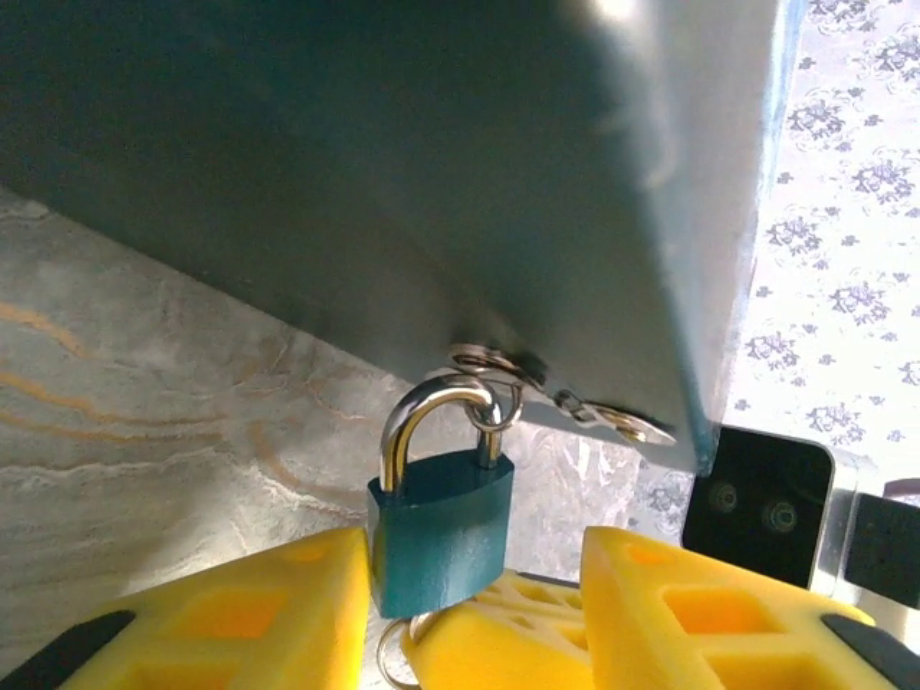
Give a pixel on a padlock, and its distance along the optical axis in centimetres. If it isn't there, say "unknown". (439, 525), 9 cm
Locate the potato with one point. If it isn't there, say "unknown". unknown
